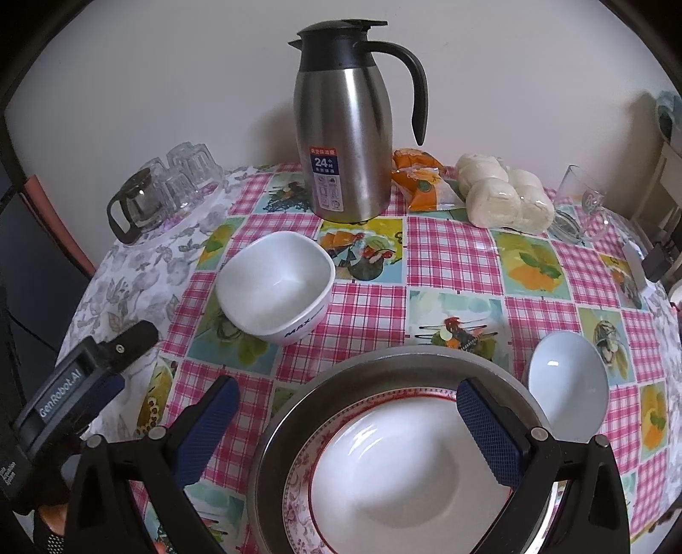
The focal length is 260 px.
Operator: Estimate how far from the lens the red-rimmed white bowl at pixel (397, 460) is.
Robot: Around 173 millimetres.
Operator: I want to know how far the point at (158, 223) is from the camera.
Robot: Around 394 millimetres.
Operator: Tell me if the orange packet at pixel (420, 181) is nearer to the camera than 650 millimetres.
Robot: Yep.
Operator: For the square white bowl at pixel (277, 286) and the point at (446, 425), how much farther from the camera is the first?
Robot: Around 129 millimetres.
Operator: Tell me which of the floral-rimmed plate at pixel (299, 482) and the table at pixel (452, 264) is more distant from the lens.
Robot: The table.
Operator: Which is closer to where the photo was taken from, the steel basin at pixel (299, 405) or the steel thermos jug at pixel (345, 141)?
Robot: The steel basin.
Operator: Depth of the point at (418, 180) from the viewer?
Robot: Around 333 millimetres.
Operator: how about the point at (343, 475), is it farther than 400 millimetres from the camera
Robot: Nope.
